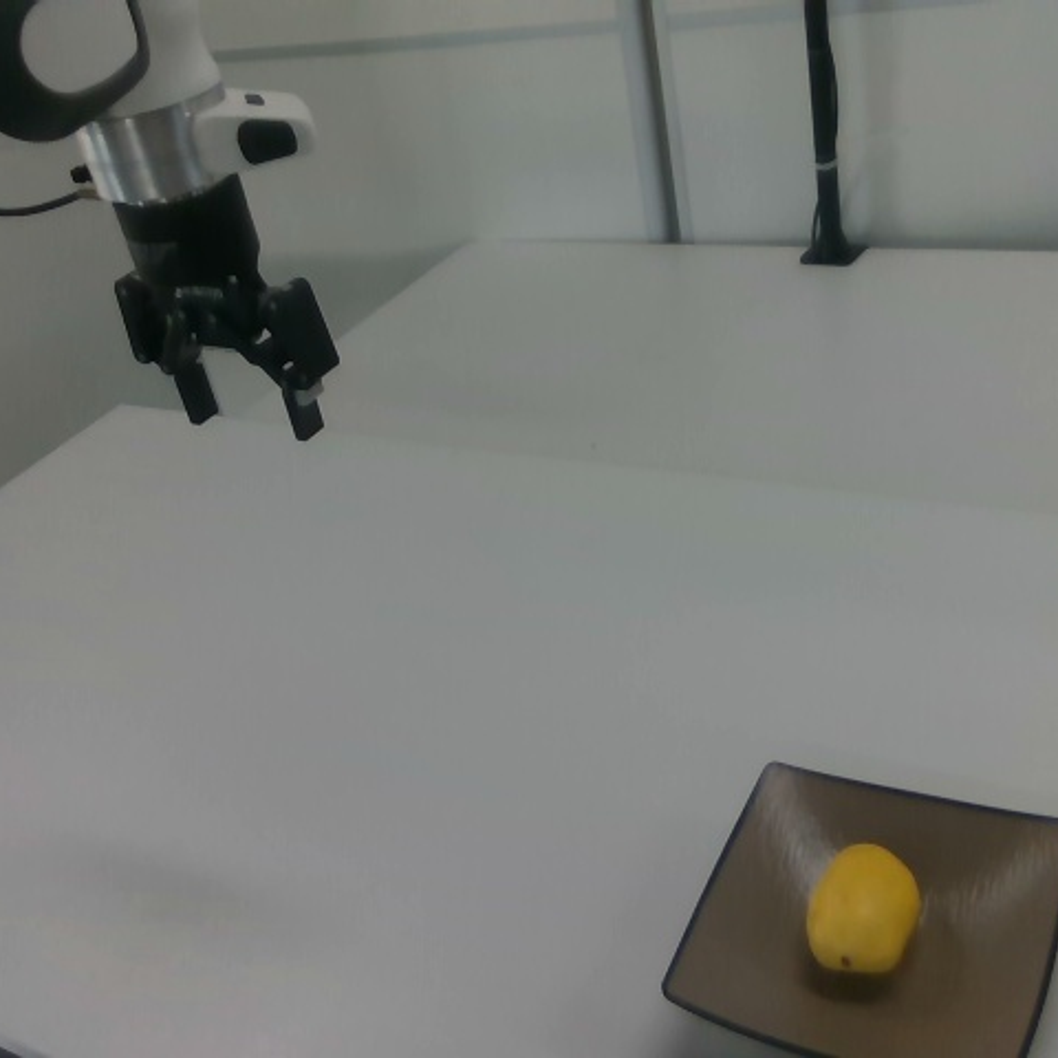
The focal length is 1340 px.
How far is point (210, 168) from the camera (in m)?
0.76
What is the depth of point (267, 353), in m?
0.82
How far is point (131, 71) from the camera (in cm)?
69.2
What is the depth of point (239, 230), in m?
0.80
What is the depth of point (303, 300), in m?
0.81
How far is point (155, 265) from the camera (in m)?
0.79
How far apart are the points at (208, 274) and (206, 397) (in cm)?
13.1
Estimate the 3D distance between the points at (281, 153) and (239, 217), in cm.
4.9
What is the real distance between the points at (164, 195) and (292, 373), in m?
0.13
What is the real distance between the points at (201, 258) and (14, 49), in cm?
17.3
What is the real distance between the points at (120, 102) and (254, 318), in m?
0.15
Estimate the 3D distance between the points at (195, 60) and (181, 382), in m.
0.22
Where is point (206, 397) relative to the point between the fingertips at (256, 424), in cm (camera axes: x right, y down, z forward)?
-3.8, -1.9, 1.6
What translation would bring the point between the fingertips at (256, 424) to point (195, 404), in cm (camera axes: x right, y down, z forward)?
-4.3, -1.4, 0.8
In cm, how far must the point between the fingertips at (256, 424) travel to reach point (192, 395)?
4.8
